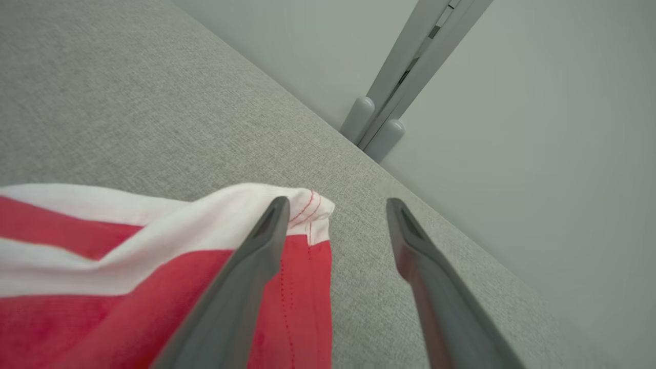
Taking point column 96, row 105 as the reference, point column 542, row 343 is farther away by 0.04 m.
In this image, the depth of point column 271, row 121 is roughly 0.20 m.
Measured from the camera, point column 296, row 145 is 0.20 m away.
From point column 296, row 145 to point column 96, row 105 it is 0.13 m.
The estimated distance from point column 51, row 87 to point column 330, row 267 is 0.20 m.
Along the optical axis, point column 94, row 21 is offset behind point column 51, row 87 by 0.04 m.
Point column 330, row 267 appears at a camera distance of 0.15 m.
